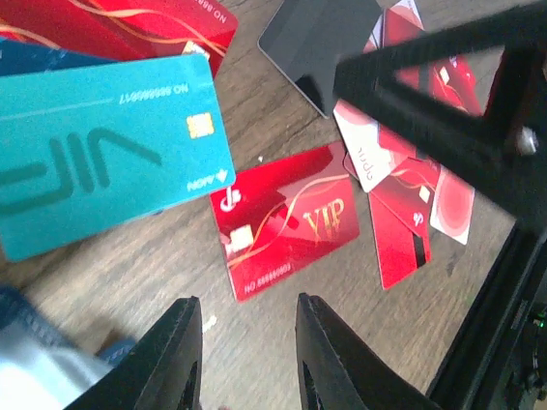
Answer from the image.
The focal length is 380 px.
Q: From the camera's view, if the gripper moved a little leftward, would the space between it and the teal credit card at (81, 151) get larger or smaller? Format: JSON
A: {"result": "smaller"}
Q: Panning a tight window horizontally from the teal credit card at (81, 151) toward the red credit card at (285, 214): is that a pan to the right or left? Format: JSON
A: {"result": "right"}
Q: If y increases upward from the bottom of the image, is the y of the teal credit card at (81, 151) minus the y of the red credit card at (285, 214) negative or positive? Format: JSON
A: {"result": "positive"}
